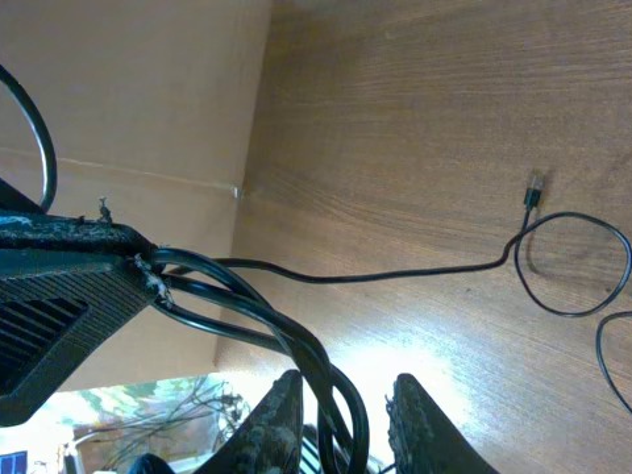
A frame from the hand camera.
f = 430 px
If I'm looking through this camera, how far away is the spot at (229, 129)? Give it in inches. 33.8 inches.
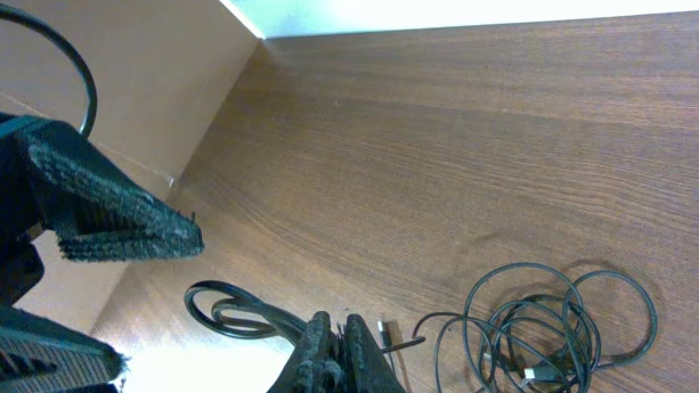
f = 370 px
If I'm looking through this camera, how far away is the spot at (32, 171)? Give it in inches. 5.6 inches.
